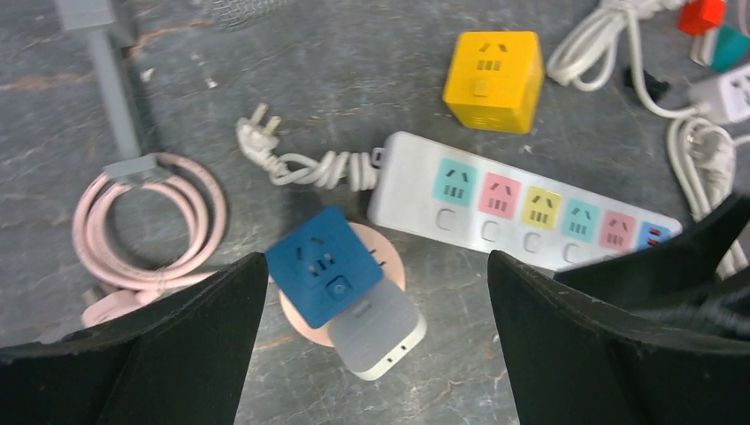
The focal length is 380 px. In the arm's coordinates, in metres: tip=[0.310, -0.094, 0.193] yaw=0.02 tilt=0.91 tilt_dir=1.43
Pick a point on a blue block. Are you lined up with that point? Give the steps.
Blue block: at (324, 269)
Going straight down, the gripper lands at: (347, 244)
Offset right in the image ≈ -0.014 m
Offset up in the image ≈ -0.015 m
Image right, in the arm's axes = (cos(yaw), sin(yaw)) = (cos(0.02), sin(0.02)) = (1.000, 0.020)
Image up, in the arm's axes = (-sin(yaw), cos(yaw)) = (-0.020, 1.000)
Move = offset right * image right + offset up * image up = -0.014 * (1.000, 0.020) + (-0.015) * (-0.020, 1.000) = (-0.014, -0.015) m
New position = tip + move = (0.310, -0.094) + (-0.014, -0.015) = (0.296, -0.109) m
Distance to move = sqrt((-0.014)^2 + (-0.015)^2) = 0.021 m
Lined up (within 0.02 m)? 0.021 >= 0.02, so no
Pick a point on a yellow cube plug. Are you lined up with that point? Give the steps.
Yellow cube plug: at (495, 74)
Going straight down, the gripper lands at: (347, 244)
Offset right in the image ≈ 0.113 m
Offset up in the image ≈ 0.123 m
Image right, in the arm's axes = (cos(yaw), sin(yaw)) = (cos(0.02), sin(0.02)) = (1.000, 0.020)
Image up, in the arm's axes = (-sin(yaw), cos(yaw)) = (-0.020, 1.000)
Move = offset right * image right + offset up * image up = 0.113 * (1.000, 0.020) + 0.123 * (-0.020, 1.000) = (0.111, 0.125) m
New position = tip + move = (0.310, -0.094) + (0.111, 0.125) = (0.421, 0.031) m
Distance to move = sqrt(0.111^2 + 0.125^2) = 0.167 m
Lined up (within 0.02 m)? 0.167 >= 0.02, so no
